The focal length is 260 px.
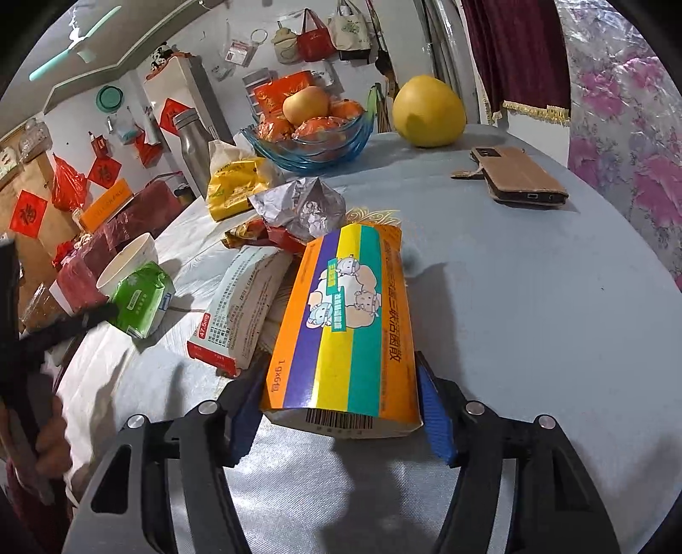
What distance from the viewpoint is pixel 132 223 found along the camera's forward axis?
1201 mm

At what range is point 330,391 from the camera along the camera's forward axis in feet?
0.258

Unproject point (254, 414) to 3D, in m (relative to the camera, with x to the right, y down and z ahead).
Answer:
(-0.031, 0.043, 0.080)

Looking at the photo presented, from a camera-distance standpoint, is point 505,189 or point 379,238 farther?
point 505,189

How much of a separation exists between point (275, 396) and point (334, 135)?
383 mm

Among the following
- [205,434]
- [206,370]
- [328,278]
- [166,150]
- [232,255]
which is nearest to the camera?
[205,434]

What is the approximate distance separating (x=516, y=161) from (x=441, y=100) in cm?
16.4

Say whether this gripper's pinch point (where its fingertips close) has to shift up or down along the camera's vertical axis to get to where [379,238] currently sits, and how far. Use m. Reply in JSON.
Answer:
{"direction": "up", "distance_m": 0.063}

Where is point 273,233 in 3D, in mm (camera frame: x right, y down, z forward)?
(-50, -40, 180)

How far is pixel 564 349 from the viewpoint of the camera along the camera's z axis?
108 mm

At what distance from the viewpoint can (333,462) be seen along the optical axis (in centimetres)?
10.9

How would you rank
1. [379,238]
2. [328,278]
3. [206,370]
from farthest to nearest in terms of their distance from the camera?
[206,370] → [379,238] → [328,278]

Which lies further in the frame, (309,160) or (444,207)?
(309,160)

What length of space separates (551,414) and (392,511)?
8.9cm

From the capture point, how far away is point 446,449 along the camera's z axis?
61 millimetres

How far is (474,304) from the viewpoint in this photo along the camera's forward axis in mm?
152

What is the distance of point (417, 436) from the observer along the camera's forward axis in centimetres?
10.8

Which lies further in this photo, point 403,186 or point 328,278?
point 403,186

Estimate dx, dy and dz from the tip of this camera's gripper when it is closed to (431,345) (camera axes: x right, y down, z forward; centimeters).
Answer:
(4.9, -0.5, 1.2)

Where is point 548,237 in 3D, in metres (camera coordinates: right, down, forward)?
(0.176, -0.045, 0.170)

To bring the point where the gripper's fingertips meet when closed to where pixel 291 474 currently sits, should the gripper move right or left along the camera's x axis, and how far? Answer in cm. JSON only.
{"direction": "left", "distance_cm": 2.7}

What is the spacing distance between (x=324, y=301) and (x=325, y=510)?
0.100 meters

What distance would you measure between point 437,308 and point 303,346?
3.89 inches

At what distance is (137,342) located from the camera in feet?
0.739

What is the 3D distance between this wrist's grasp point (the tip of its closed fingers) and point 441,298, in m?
0.078

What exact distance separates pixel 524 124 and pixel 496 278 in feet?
2.602

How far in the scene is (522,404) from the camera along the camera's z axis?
9.9cm
